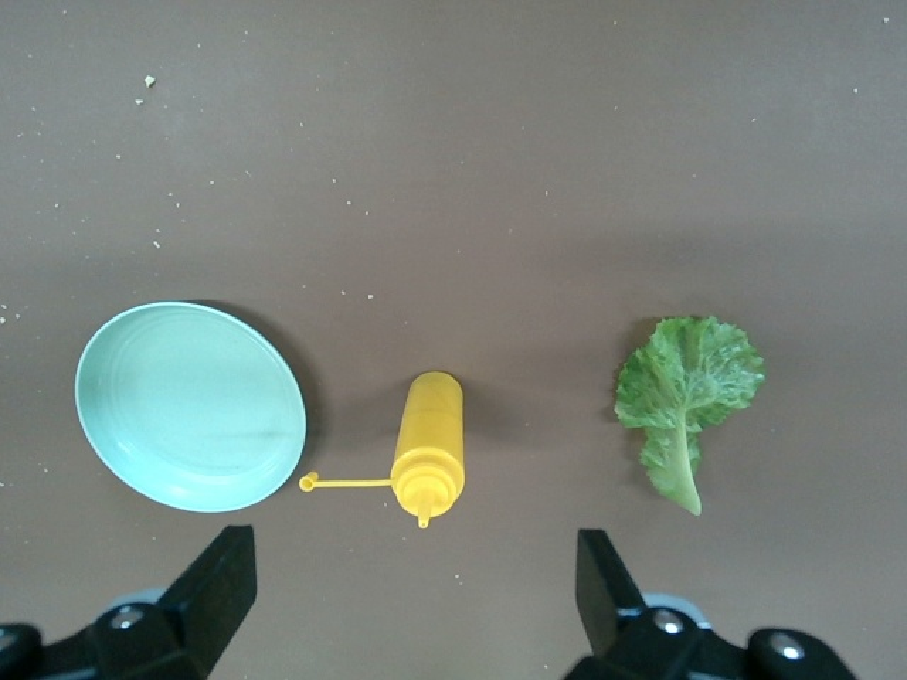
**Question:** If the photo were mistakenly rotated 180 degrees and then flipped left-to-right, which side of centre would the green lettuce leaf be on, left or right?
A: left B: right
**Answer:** B

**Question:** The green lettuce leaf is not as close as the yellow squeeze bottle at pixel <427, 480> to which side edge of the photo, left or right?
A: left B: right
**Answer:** A

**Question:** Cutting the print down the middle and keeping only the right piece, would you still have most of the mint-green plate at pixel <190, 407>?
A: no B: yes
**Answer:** A

